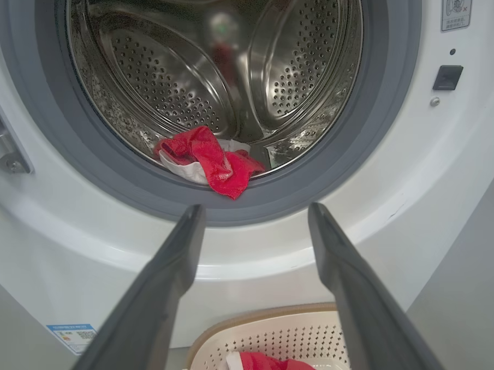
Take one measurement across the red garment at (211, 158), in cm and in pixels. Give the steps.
True span ≈ 12.1 cm
Opposite edges: (175, 136), (248, 182)
Apparent span = √((248 − 175)² + (182 − 136)²) = 86 px
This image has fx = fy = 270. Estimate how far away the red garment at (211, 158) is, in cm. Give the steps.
Depth = focal length × true span / apparent span = 270 × 12.1 / 86 = 38.0 cm
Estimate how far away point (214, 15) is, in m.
0.49
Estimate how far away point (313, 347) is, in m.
0.46
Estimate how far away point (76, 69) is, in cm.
26.2
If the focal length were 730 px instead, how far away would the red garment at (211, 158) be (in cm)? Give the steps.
Depth = focal length × true span / apparent span = 730 × 12.1 / 86 = 102.7 cm
